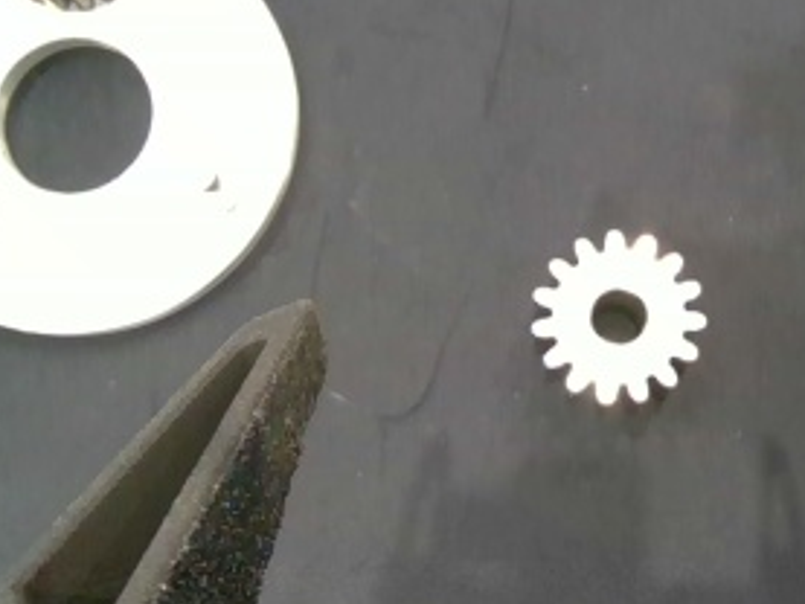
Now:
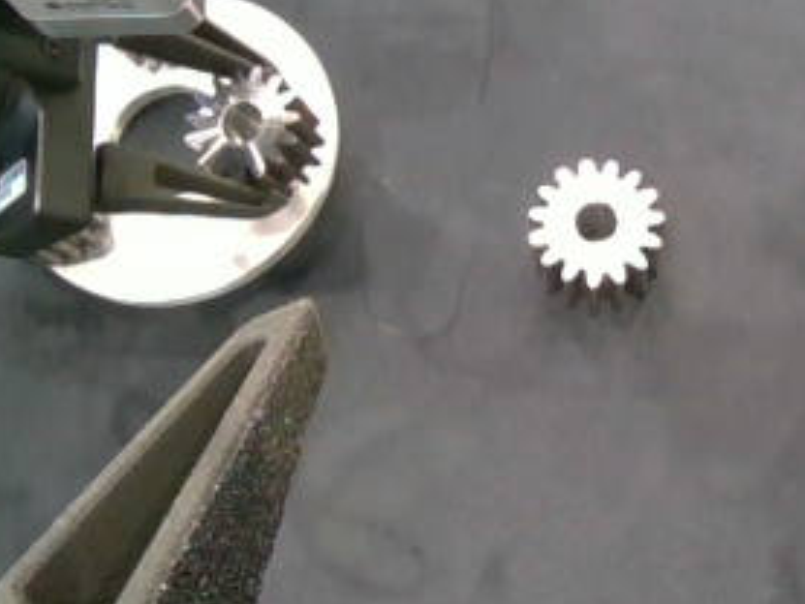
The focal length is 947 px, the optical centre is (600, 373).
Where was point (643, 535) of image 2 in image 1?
out of view
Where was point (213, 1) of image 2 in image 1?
out of view
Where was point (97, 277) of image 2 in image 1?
out of view
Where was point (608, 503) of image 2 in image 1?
out of view
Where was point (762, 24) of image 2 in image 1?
out of view
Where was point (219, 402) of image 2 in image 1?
on the gripper
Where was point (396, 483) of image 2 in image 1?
[335, 599]
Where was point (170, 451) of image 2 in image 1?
on the gripper
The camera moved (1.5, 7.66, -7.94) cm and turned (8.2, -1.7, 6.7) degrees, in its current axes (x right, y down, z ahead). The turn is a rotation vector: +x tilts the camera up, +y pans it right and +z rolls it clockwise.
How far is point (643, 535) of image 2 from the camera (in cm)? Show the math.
In image 1: out of view, so can't triangulate
Depth ≈ 35.0 cm
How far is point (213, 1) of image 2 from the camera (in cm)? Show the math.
In image 1: out of view, so can't triangulate
Depth ≈ 39.7 cm
